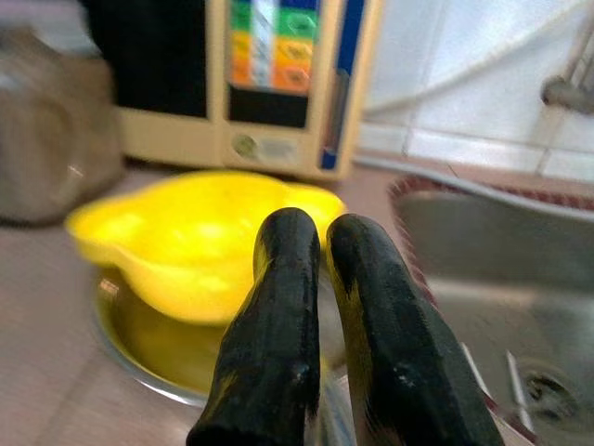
[request] Compute the norm of the vector from pixel (471, 148) to pixel (480, 62). [centimetres] No need to be exact.
[reply] 11
[request] How far does pixel (540, 369) lie from the point of view of this shot? [centimetres] No need to be exact.
[reply] 44
[request] How far away does the shallow metal dish located at (139, 340) sit from the point where this was shot? [centimetres] No need to be exact.
[reply] 19
[request] Pick the farther one: pixel (559, 377) or pixel (317, 21).
[reply] pixel (559, 377)
[request] What's the depth to pixel (480, 62)? [centimetres] No need to be exact.
[reply] 45
[request] quick check: pixel (471, 148) or pixel (193, 422) closer to cam?
[reply] pixel (193, 422)
